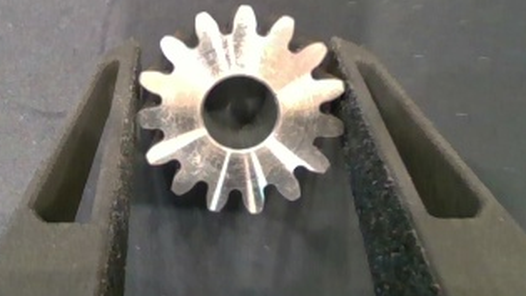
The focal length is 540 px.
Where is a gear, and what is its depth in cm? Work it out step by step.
Pixel: (239, 119)
Edge pixels: (237, 189), (245, 5)
Size in pixels = √((245 − 237)² + (189 − 5)²) = 184 px
Physical size ≈ 3.9 cm
Depth = focal length × physical size ÷ size in pixels = 540 × 3.9 ÷ 184 = 11.4 cm
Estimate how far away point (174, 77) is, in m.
0.115
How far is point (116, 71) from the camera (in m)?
0.111
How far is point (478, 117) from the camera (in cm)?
12.7
